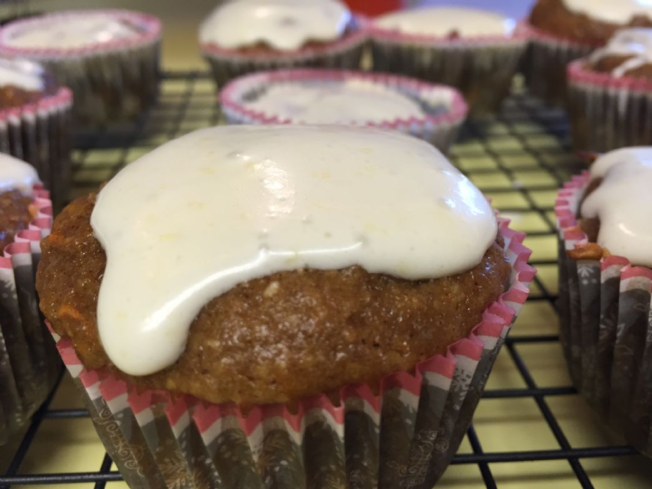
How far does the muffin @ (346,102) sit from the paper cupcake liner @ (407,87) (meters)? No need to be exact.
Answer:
I'd say 0.03 meters.
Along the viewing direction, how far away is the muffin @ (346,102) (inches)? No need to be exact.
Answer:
Its depth is about 10 inches.
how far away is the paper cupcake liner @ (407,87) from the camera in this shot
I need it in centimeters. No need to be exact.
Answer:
The paper cupcake liner @ (407,87) sits about 28 centimeters away.
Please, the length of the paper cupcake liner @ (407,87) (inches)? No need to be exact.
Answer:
3 inches.
